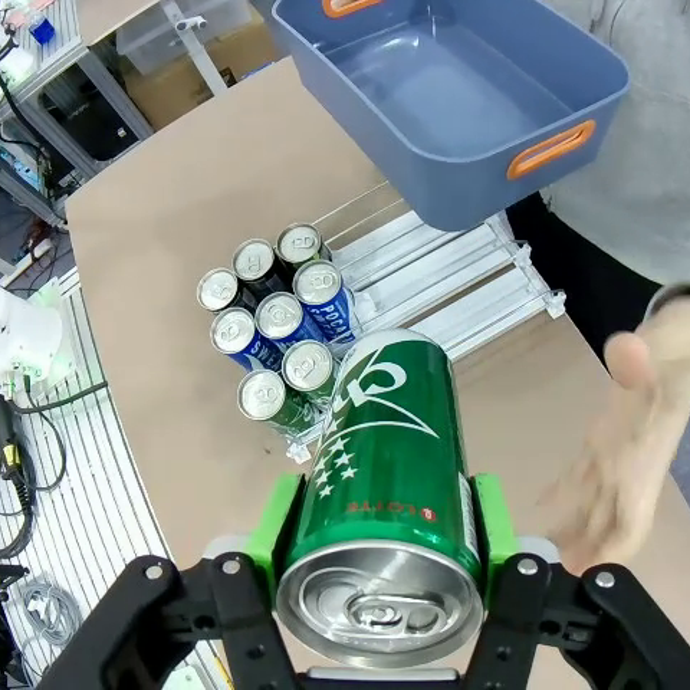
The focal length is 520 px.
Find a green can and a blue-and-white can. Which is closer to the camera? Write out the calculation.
Green can: pixel (383, 561), depth ≈ 9.8 cm
Blue-and-white can: pixel (318, 286), depth ≈ 52.7 cm
Depths: 9.8 < 52.7
Closer to the camera: green can
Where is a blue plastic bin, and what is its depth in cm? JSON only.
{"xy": [475, 101], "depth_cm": 42.4}
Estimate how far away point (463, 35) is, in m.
0.447
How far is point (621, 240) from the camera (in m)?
0.593
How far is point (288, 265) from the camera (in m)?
0.580
